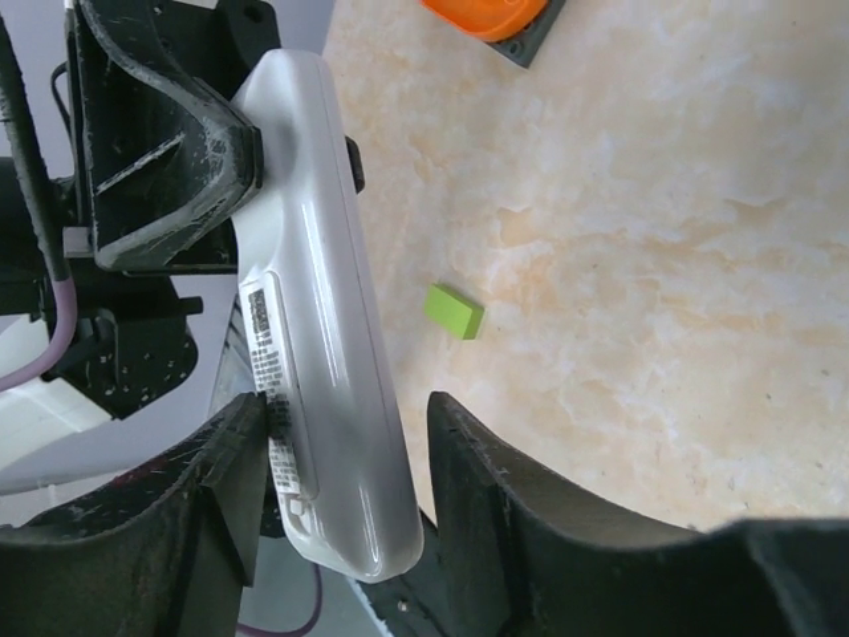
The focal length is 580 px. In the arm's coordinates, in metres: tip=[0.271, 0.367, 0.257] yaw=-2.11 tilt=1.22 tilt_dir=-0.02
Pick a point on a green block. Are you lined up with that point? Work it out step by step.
Green block: at (453, 311)
Spot straight below the gripper: (345, 401)
Gap right in the picture ≈ -0.181 m, after correcting for the viewing angle (in raw pixels, the point is right of the landing spot)
Gap up in the picture ≈ 0.053 m
Picture right, in the arm's axes = (cos(yaw), sin(yaw)) = (cos(-2.11), sin(-2.11)) = (-0.513, -0.858)
Picture up, in the arm's axes = (-sin(yaw), cos(yaw)) = (0.858, -0.513)
Move = gap right × picture right + gap up × picture up = -0.181 × (-0.513, -0.858) + 0.053 × (0.858, -0.513) = (0.138, 0.128) m
Target = tip + move = (0.271, 0.367) + (0.138, 0.128) = (0.409, 0.495) m
Length of the move = √(0.138² + 0.128²) = 0.188 m
Lined up (within 0.02 m)? 0.188 ≥ 0.02, so no
